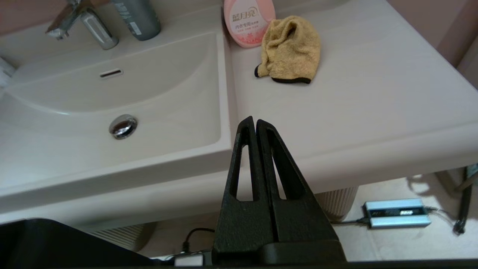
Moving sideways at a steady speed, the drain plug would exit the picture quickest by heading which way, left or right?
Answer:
Left.
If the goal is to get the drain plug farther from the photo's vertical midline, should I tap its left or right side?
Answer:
Right.
